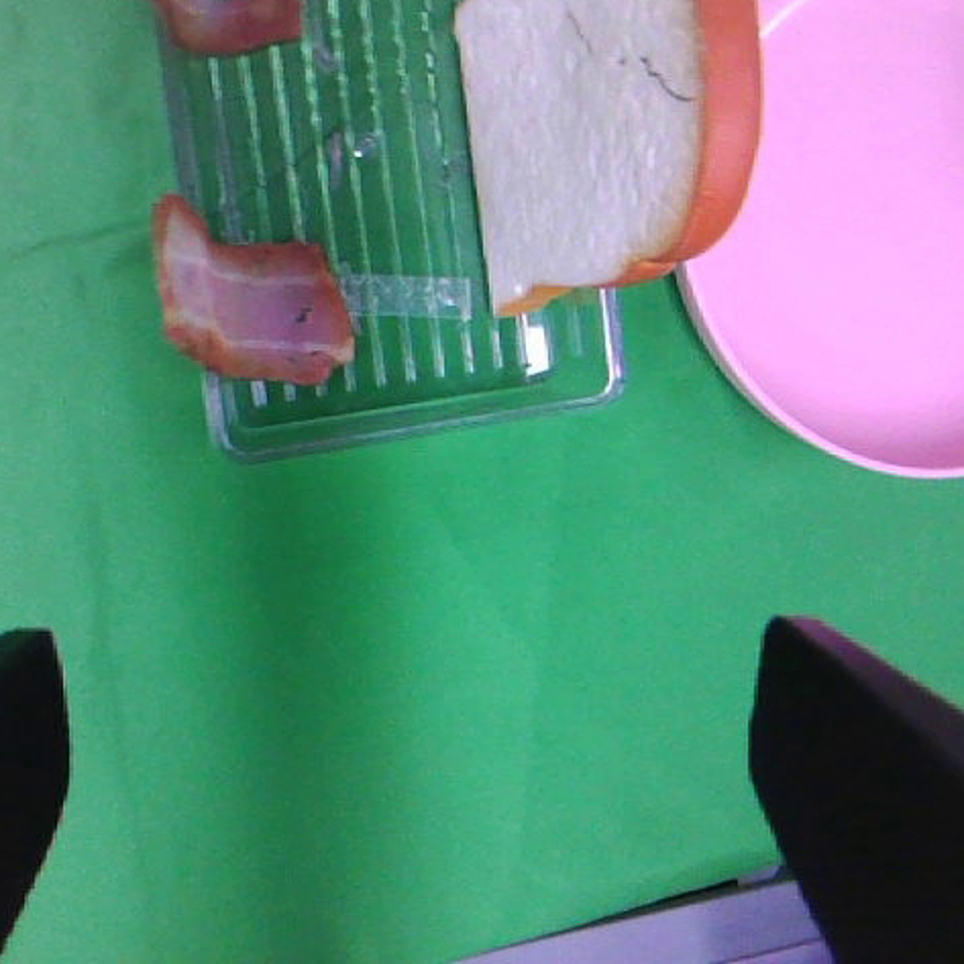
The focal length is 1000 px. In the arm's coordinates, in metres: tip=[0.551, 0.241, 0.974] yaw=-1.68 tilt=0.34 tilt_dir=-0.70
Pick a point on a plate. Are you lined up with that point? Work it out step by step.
Plate: at (875, 300)
Where the gripper would land: (263, 463)
Offset right in the image ≈ 0.235 m
Offset up in the image ≈ 0.063 m
Image right, in the arm's axes = (cos(yaw), sin(yaw)) = (cos(-1.68), sin(-1.68)) = (-0.109, -0.994)
Image up, in the arm's axes = (-sin(yaw), cos(yaw)) = (0.994, -0.109)
Move = offset right * image right + offset up * image up = 0.235 * (-0.109, -0.994) + 0.063 * (0.994, -0.109) = (0.037, -0.240) m
Goal = tip + move = (0.551, 0.241) + (0.037, -0.240) = (0.588, 0.001) m
Distance to move = sqrt(0.037^2 + (-0.240)^2) = 0.243 m
Lined up (within 0.02 m)? 0.243 >= 0.02, so no
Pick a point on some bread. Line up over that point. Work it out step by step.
Bread: at (612, 96)
Where the gripper would land: (263, 463)
Offset right in the image ≈ 0.086 m
Offset up in the image ≈ 0.109 m
Image right, in the arm's axes = (cos(yaw), sin(yaw)) = (cos(-1.68), sin(-1.68)) = (-0.109, -0.994)
Image up, in the arm's axes = (-sin(yaw), cos(yaw)) = (0.994, -0.109)
Move = offset right * image right + offset up * image up = 0.086 * (-0.109, -0.994) + 0.109 * (0.994, -0.109) = (0.099, -0.097) m
Goal = tip + move = (0.551, 0.241) + (0.099, -0.097) = (0.650, 0.144) m
Distance to move = sqrt(0.099^2 + (-0.097)^2) = 0.139 m
Lined up before the move (within 0.02 m)? 0.139 >= 0.02, so no
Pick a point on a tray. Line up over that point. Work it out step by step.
Tray: at (327, 137)
Where the gripper would land: (263, 463)
Offset right in the image ≈ 0.023 m
Offset up in the image ≈ 0.114 m
Image right, in the arm's axes = (cos(yaw), sin(yaw)) = (cos(-1.68), sin(-1.68)) = (-0.109, -0.994)
Image up, in the arm's axes = (-sin(yaw), cos(yaw)) = (0.994, -0.109)
Move = offset right * image right + offset up * image up = 0.023 * (-0.109, -0.994) + 0.114 * (0.994, -0.109) = (0.111, -0.035) m
Goal = tip + move = (0.551, 0.241) + (0.111, -0.035) = (0.662, 0.206) m
Distance to move = sqrt(0.111^2 + (-0.035)^2) = 0.116 m
Lined up before the move (within 0.02 m)? 0.116 >= 0.02, so no
